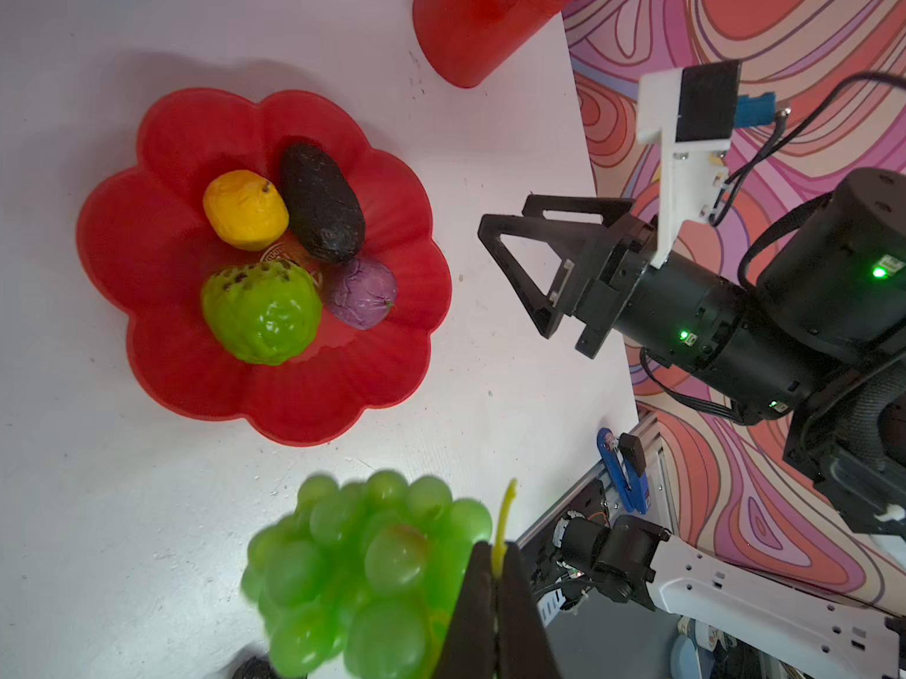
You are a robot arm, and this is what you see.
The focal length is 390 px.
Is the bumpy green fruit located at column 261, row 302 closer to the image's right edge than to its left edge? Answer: no
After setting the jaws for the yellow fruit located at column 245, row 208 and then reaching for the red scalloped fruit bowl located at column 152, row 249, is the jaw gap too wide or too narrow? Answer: too narrow
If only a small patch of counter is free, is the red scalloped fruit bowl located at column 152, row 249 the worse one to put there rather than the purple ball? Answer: yes
